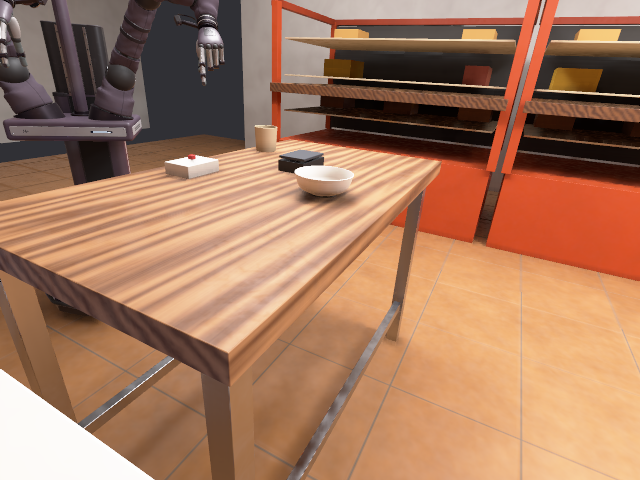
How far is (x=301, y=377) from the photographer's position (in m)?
1.467

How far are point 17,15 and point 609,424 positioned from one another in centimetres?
747.5

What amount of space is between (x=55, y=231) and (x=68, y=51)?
129.2 cm

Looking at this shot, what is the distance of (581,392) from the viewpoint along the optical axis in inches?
58.18

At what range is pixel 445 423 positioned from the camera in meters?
1.306

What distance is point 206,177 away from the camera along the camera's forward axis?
1.002 m

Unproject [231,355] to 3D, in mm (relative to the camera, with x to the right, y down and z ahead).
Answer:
(-96, 125, 388)

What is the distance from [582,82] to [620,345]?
1.931 meters

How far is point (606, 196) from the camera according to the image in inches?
91.27

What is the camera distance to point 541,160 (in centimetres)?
307.3

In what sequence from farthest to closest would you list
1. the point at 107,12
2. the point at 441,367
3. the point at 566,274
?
the point at 107,12 > the point at 566,274 > the point at 441,367

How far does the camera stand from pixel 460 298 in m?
2.079

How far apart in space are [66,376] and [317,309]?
43.84 inches

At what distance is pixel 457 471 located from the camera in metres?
1.146

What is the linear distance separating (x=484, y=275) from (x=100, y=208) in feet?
7.362

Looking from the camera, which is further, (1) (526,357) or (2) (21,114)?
(1) (526,357)

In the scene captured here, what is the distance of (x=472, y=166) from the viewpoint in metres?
2.678

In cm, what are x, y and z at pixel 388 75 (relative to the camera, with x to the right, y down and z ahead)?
(70.9, -170.2, 370.0)

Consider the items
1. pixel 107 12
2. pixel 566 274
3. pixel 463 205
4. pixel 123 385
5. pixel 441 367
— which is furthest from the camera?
pixel 107 12

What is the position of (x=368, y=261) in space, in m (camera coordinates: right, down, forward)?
(0.331, 0.147, 2.439)

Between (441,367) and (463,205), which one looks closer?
(441,367)

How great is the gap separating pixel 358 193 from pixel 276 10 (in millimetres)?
2621

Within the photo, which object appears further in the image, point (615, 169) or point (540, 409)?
point (615, 169)
